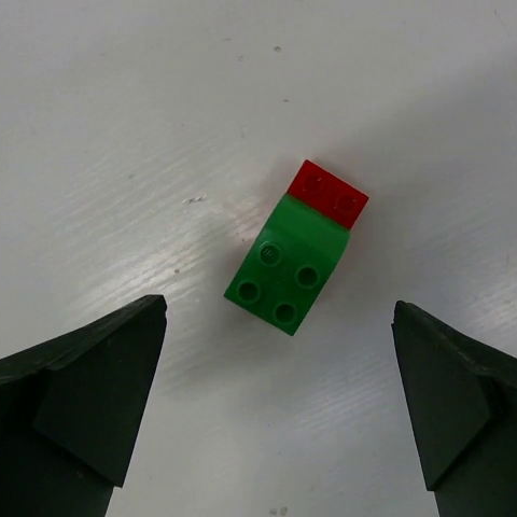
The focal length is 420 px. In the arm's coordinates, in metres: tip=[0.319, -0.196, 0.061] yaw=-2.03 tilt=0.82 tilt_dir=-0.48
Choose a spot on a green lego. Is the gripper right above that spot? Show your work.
Green lego: pixel (292, 257)
Spot straight below the gripper: (277, 304)
Offset right in the picture ≈ 0.005 m
Offset up in the picture ≈ 0.018 m
Picture right, in the arm's axes = (cos(yaw), sin(yaw)) = (cos(-2.03), sin(-2.03)) = (-0.443, -0.896)
Picture up, in the arm's axes = (-sin(yaw), cos(yaw)) = (0.896, -0.443)
Move = offset right × picture right + offset up × picture up = 0.005 × (-0.443, -0.896) + 0.018 × (0.896, -0.443) = (0.014, -0.012) m
Target = tip + move = (0.319, -0.196) + (0.014, -0.012) = (0.333, -0.208) m
Distance to move = √(0.014² + (-0.012)²) = 0.018 m
Lined up (within 0.02 m)? 0.018 < 0.02, so yes
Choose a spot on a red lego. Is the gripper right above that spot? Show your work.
Red lego: pixel (319, 189)
Spot straight below the gripper: (277, 304)
Offset right in the picture ≈ 0.016 m
Offset up in the picture ≈ 0.046 m
Picture right, in the arm's axes = (cos(yaw), sin(yaw)) = (cos(-2.03), sin(-2.03)) = (-0.443, -0.896)
Picture up, in the arm's axes = (-sin(yaw), cos(yaw)) = (0.896, -0.443)
Move = offset right × picture right + offset up × picture up = 0.016 × (-0.443, -0.896) + 0.046 × (0.896, -0.443) = (0.034, -0.035) m
Target = tip + move = (0.319, -0.196) + (0.034, -0.035) = (0.353, -0.231) m
Distance to move = √(0.034² + (-0.035)²) = 0.049 m
Lined up (within 0.02 m)? 0.049 ≥ 0.02, so no
